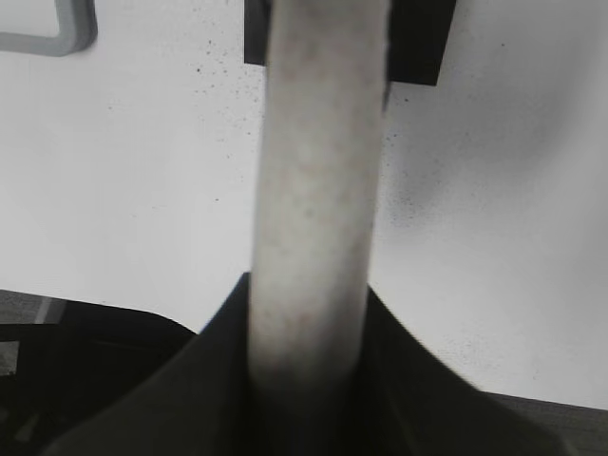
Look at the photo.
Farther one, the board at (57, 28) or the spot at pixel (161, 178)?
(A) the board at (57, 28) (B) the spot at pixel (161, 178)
B
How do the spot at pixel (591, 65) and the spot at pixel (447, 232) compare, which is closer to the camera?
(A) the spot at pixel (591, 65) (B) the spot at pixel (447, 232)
A
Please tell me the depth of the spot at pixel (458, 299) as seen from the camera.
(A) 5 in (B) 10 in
B
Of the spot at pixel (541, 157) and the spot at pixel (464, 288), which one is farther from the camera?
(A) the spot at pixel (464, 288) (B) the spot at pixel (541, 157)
A
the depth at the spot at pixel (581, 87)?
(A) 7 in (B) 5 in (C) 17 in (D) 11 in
A
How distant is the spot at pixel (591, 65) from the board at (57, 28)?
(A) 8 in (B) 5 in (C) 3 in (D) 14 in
A
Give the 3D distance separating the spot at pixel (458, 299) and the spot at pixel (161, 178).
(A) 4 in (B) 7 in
B
